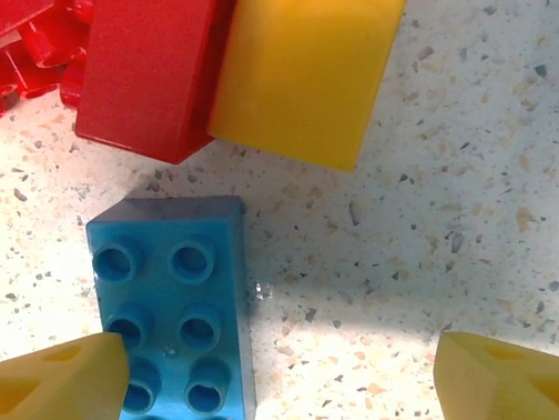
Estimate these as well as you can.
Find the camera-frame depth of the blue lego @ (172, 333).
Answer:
100 mm
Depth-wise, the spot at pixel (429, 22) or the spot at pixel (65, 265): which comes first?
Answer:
the spot at pixel (429, 22)
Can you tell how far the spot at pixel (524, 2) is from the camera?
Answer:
92 mm
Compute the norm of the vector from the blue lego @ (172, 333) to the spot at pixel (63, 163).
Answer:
51 mm
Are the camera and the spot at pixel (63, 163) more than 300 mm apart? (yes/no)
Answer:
no
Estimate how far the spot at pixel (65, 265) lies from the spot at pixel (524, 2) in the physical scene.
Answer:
128 mm
